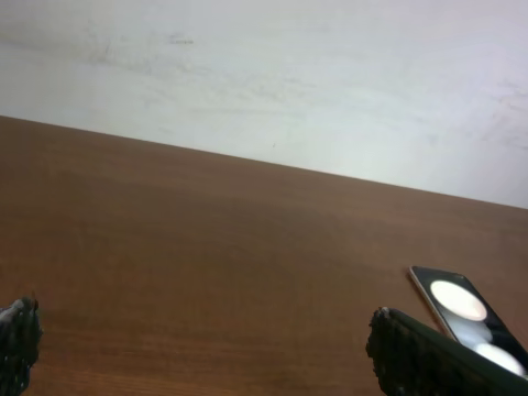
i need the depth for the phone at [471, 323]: 36.7cm
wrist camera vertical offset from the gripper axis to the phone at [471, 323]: 20.6cm down
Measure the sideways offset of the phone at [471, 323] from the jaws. 27.0cm to the right
